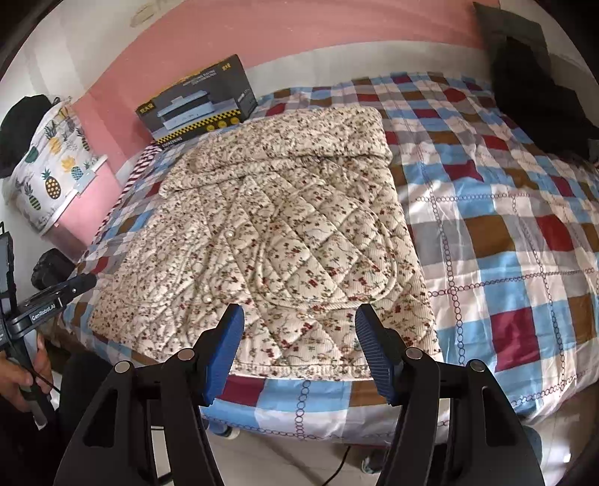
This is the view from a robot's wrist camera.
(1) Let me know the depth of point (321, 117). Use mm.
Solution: 398 mm.
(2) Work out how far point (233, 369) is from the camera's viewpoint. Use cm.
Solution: 20.9 cm.
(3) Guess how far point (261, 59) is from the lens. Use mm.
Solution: 649 mm.
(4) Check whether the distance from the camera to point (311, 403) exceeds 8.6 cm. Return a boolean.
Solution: True
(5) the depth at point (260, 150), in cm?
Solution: 37.6 cm.
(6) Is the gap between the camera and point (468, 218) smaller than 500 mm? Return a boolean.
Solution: True
